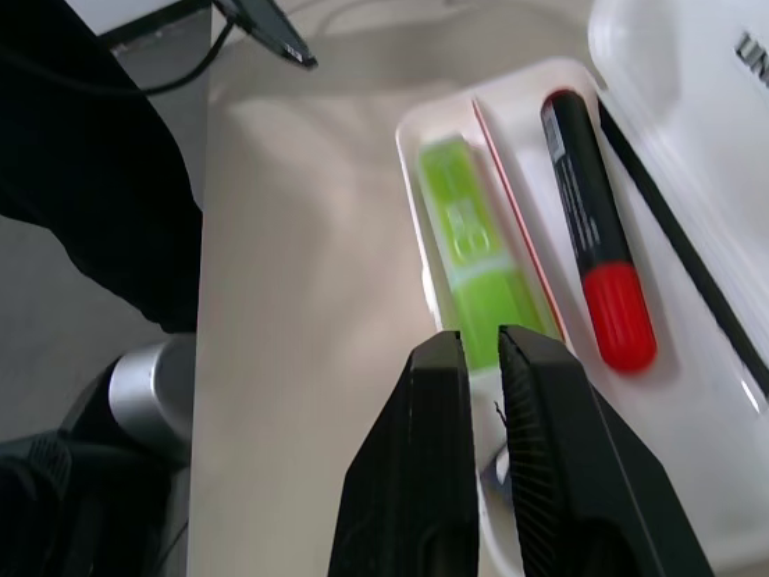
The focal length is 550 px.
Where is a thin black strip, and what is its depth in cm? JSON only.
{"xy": [708, 289], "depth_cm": 16.1}
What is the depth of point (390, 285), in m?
0.200
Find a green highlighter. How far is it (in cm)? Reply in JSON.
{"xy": [491, 294], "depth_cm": 16.9}
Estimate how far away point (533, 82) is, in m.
0.216
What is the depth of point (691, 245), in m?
0.168
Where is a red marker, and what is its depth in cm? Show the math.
Pixel: (612, 287)
Endpoints: (571, 238), (621, 225)
Span in pixels = sqrt((621 - 571)**2 + (238 - 225)**2) = 52 px
Real span ~ 1.6 cm
Distance from the camera = focal length * real span / span in pixels = 550 * 1.6 / 52 = 16.9 cm
